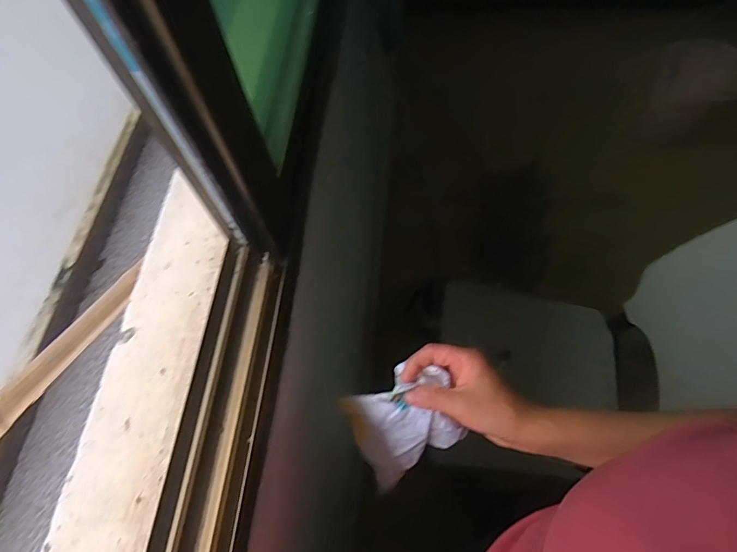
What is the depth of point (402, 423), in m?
0.406
